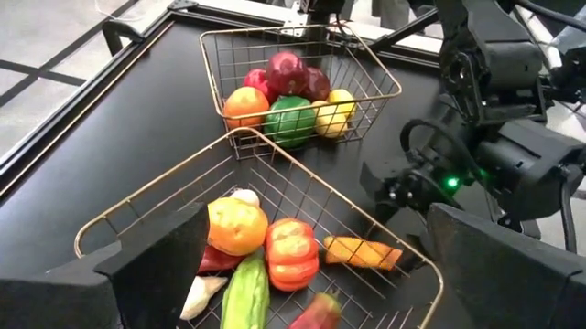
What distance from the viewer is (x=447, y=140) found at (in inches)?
11.96

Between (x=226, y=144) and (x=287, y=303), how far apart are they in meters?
0.278

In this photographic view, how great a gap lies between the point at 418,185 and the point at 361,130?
0.272 meters

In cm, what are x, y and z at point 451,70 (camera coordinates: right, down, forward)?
(15.0, -9.2, 28.2)

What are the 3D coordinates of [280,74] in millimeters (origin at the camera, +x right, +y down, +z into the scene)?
(-23, -152, 484)

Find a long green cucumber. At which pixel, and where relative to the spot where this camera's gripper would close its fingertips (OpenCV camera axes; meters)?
[245,292], offset (-0.063, 0.118, 0.212)

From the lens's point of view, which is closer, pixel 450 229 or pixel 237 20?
pixel 450 229

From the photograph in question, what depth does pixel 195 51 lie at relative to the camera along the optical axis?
674 millimetres

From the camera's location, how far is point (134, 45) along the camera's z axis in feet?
2.109

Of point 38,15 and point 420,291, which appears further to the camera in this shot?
point 38,15

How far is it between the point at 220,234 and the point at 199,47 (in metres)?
0.524

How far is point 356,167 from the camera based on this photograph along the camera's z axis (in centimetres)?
51.5

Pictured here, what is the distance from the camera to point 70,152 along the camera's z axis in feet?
1.540

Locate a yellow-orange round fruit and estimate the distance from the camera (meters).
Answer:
[236,225], 0.326 meters

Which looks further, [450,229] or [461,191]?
[461,191]

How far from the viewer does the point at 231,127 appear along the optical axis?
0.500m

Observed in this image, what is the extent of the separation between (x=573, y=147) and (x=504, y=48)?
10.0 cm

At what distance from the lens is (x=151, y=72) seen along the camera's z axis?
0.611m

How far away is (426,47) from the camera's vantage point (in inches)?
30.79
